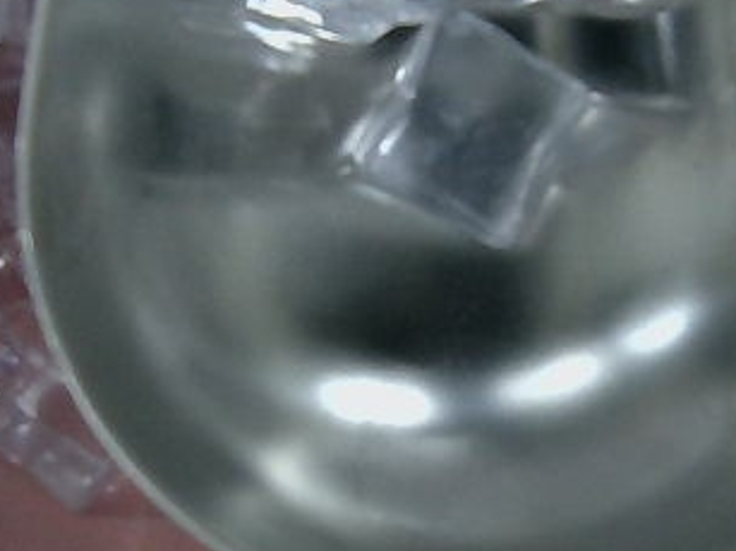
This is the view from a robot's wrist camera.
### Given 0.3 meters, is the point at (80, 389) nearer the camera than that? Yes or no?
Yes

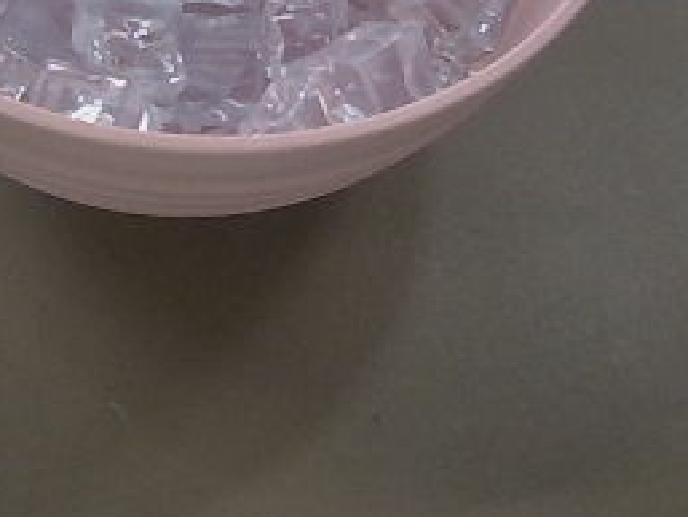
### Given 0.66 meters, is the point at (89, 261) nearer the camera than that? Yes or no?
Yes

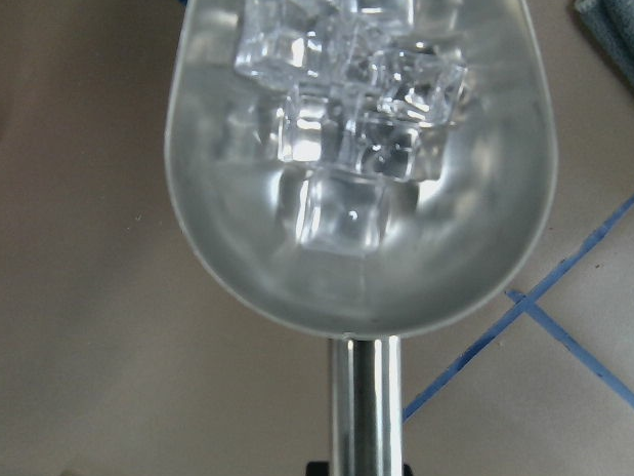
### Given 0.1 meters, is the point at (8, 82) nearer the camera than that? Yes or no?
No

